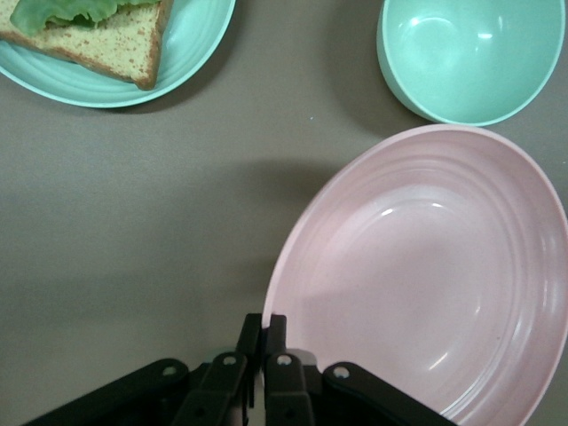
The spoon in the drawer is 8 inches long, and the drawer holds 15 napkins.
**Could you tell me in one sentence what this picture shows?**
A black gripper is at the edge of a pink plate on a grey surface, with a mint green bowl and a plate holding bread and lettuce nearby.

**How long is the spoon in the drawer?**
8 inches

**Depth estimate for the green bowl near (470, 53), please. I need it in cm.**
The scene depth at the green bowl near (470, 53) is 28.3 cm.

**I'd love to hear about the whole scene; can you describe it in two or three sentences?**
Some tableware is laid out on a plain grey surface, seen from above. A large pale pink plate sits at the right below a mint green bowl, and a matching green plate with a slice of bread and some lettuce is at the upper left. A black gripper reaches in from the bottom, with its tips at the pink plate's rim.

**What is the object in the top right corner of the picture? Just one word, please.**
Bowl

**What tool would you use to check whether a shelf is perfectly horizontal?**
A spirit level

